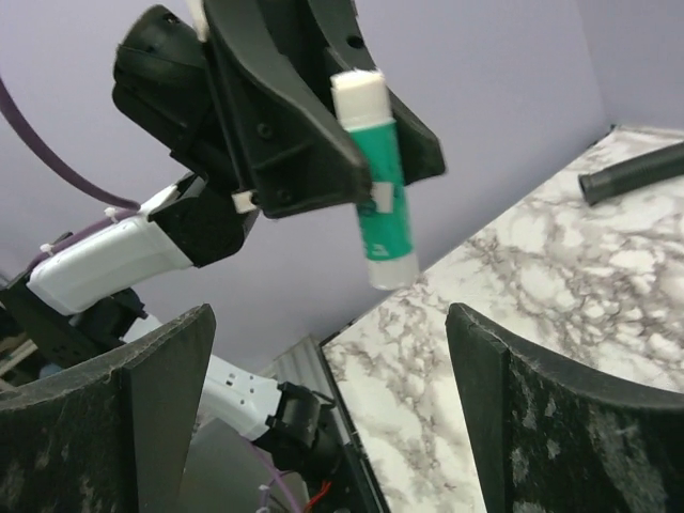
From the viewpoint of this photo, the spot at pixel column 266, row 182 is 18.7 cm away.
Depth comparison of the black tube located at column 636, row 171 and the stick located at column 376, row 192: the farther is the black tube.
Between the spot at pixel column 617, row 112 and the spot at pixel column 506, row 383, the nearer to the camera turns out to be the spot at pixel column 506, row 383.
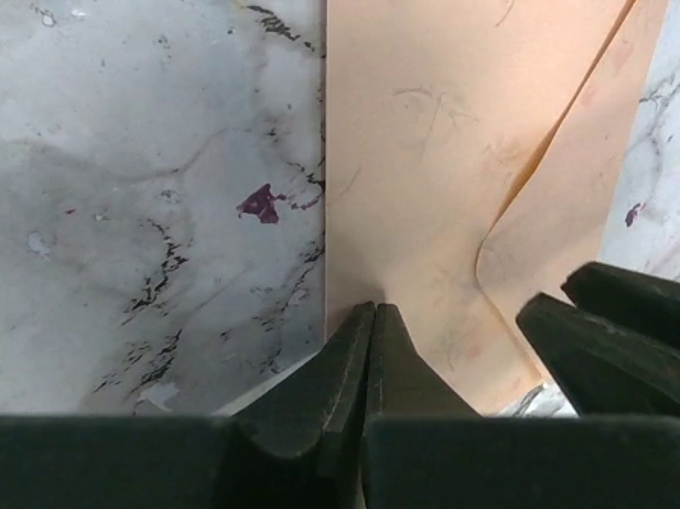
From the viewpoint of this photo, the spot at pixel column 270, row 139 is 11.4 cm away.
Depth comparison of the spot at pixel column 577, row 239 and the marble table located at column 92, row 99: the farther is the spot at pixel column 577, row 239.
Between the spot at pixel column 516, row 208 and the spot at pixel column 336, row 201, the nearer to the camera turns out to be the spot at pixel column 336, row 201.
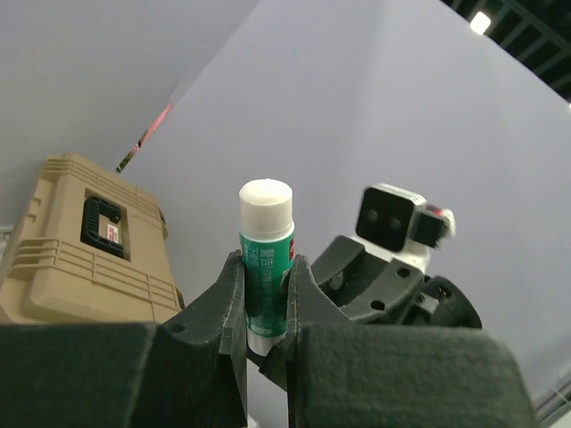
From the viewpoint of this photo, the white cap located at column 266, row 209 is 11.3 cm away.
Depth comparison of the spot at pixel column 367, row 108 and the spot at pixel column 400, row 290: the farther is the spot at pixel column 367, row 108.
Between the spot at pixel column 543, row 176 and the spot at pixel column 257, row 183, the nearer to the camera turns out to be the spot at pixel column 257, row 183.
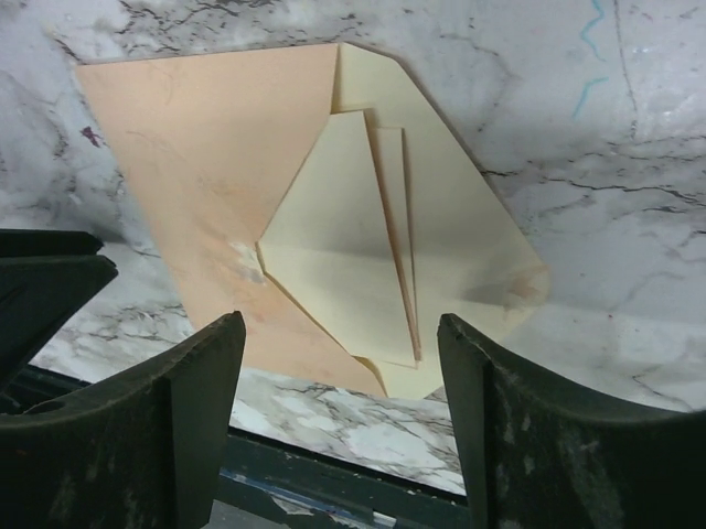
From the viewpoint of this photo, the envelope located at column 210, row 165 is 17.0 cm away.
Depth comparison of the protruding letter located at column 331, row 259 and the spot at pixel column 374, row 123: the farther is the protruding letter located at column 331, row 259.
Between the spot at pixel column 686, row 135 and the spot at pixel column 77, row 135, the nearer to the camera turns out to be the spot at pixel column 686, row 135.
